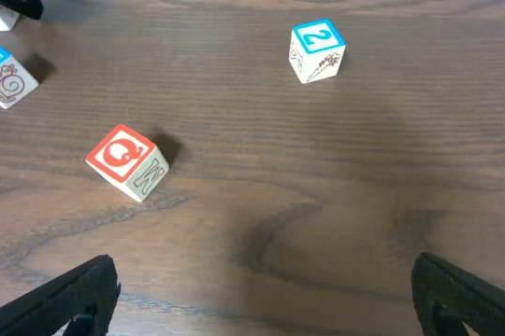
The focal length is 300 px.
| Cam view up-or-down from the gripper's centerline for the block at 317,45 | up |
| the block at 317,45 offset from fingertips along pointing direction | 152 mm |
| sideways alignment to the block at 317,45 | 39 mm right |
